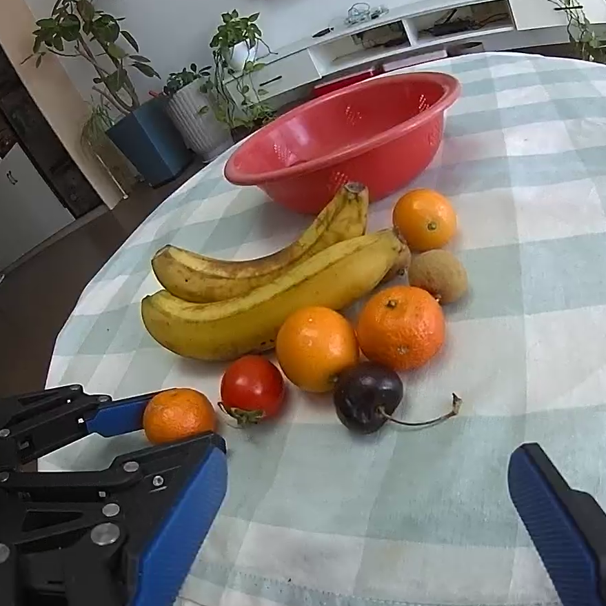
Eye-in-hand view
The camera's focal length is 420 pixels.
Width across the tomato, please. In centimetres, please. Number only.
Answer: 3.1
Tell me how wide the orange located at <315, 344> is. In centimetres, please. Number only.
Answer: 3.7
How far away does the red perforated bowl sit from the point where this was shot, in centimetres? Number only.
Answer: 34.8
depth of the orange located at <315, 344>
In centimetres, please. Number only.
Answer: 18.0
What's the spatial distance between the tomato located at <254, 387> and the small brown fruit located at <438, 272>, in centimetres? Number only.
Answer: 10.1
